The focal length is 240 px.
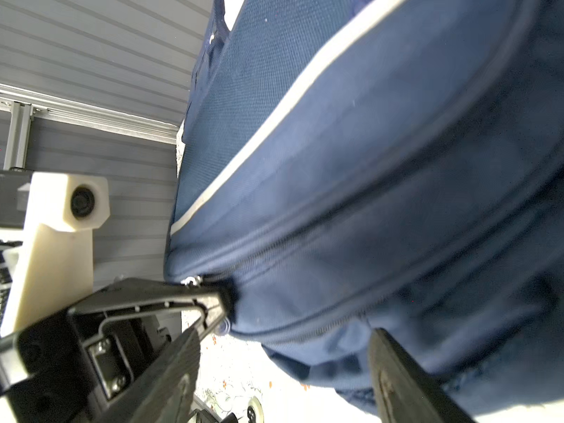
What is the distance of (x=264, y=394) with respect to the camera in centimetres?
34.6

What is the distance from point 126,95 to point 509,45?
0.834 m

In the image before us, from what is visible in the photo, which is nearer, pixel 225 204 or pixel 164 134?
pixel 225 204

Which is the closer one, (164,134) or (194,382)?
(194,382)

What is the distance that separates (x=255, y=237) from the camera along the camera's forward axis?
0.411ft

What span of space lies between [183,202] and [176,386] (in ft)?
0.516

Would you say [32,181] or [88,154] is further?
[88,154]

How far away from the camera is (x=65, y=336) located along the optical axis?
5.11 inches

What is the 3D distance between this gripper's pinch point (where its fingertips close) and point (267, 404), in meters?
0.319

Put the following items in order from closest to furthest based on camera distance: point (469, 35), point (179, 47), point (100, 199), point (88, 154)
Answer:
point (469, 35), point (100, 199), point (179, 47), point (88, 154)

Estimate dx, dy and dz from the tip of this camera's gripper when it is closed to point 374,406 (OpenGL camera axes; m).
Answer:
(0.054, -0.059, -0.045)

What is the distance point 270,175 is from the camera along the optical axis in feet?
0.405

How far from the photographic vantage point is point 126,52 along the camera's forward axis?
551 millimetres

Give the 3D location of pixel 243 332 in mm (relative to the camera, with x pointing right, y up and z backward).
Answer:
(-24, -69, -147)

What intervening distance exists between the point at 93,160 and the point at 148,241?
265 mm

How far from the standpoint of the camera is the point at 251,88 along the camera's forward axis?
0.144 m

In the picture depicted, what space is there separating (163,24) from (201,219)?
21.23 inches

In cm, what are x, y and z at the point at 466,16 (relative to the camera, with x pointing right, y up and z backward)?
(5.6, 5.6, -7.0)

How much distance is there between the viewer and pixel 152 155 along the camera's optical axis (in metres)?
0.800

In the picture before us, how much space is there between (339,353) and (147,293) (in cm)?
11.7

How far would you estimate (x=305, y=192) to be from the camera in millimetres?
107

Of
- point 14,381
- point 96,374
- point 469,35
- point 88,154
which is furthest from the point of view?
point 88,154

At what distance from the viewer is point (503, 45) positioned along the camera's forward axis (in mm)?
67

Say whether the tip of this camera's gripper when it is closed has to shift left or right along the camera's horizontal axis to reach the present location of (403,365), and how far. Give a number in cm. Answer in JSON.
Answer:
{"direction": "right", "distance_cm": 3.7}

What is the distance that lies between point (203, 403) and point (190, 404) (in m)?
0.576

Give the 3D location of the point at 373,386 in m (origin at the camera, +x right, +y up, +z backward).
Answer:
(0.036, -0.064, -0.093)

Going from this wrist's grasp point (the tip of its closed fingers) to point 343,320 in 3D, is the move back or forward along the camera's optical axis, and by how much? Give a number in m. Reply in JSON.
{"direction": "forward", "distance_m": 0.022}
